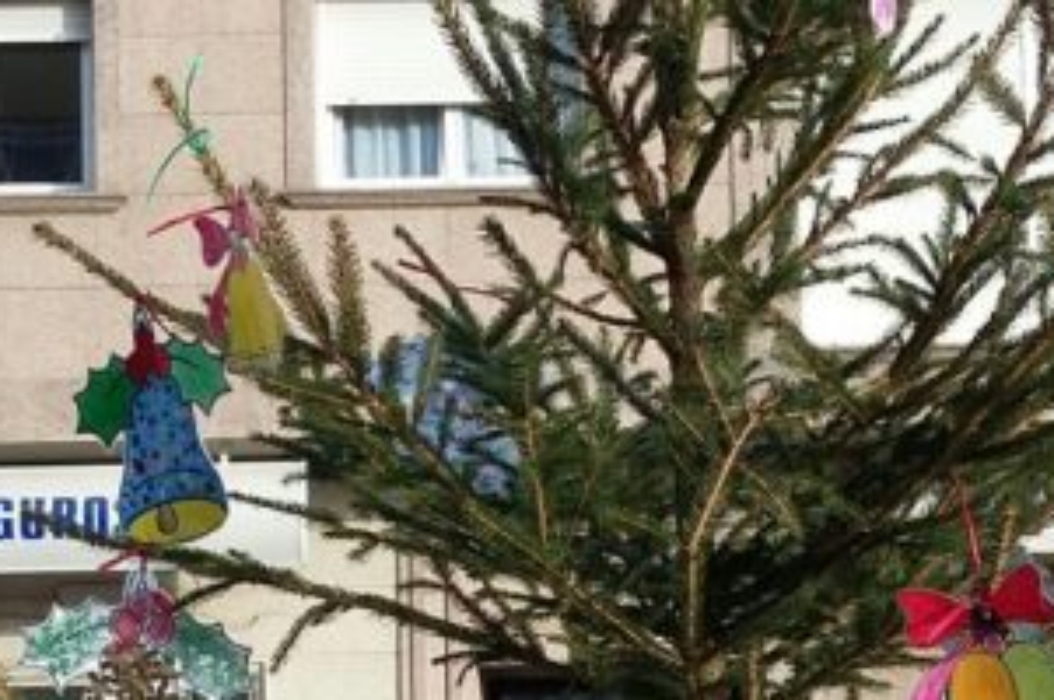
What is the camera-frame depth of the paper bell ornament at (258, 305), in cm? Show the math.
Edges: (248, 247), (251, 363)
Actual span parallel to the image plane ≈ 18.1 cm
Span in the image = √((251 − 248)² + (363 − 247)²) = 116 px
Focal length ≈ 3120 px
Distance = focal length × actual span / span in the image = 3120 × 18.1 / 116 = 486.8 cm
